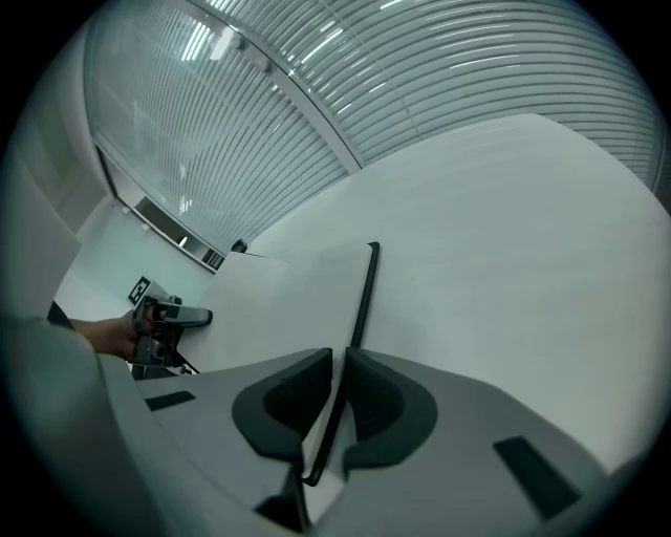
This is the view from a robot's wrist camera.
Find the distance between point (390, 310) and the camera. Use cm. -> Looks like 11.8 cm.
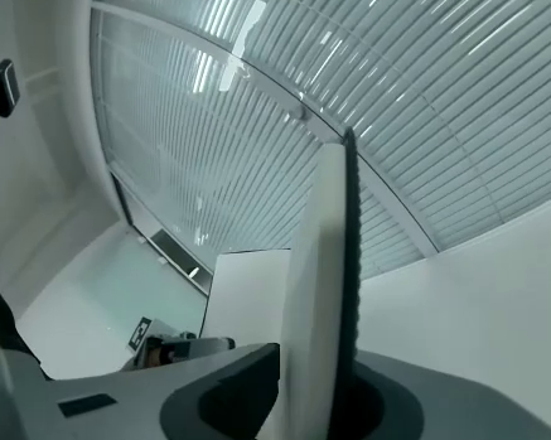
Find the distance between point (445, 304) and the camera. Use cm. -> Looks like 24.0 cm.
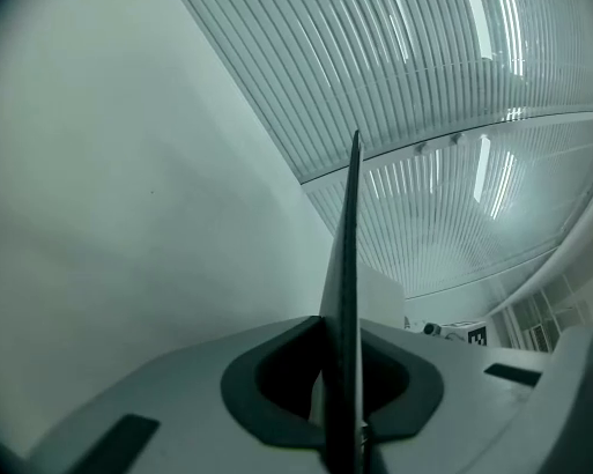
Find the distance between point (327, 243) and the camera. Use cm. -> Looks like 53.6 cm.
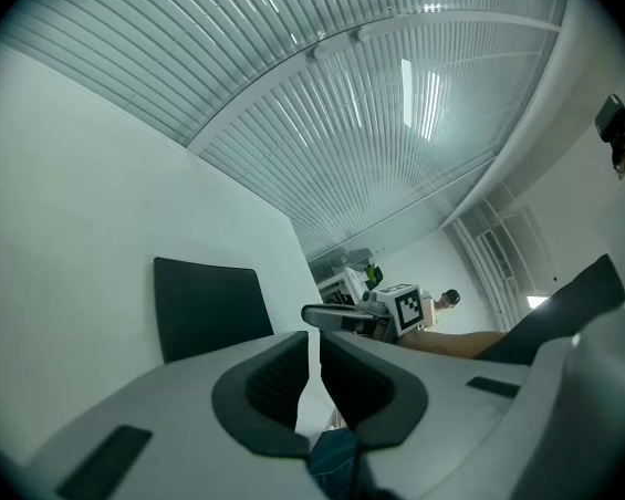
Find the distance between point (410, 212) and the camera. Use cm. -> Looks like 148.7 cm.
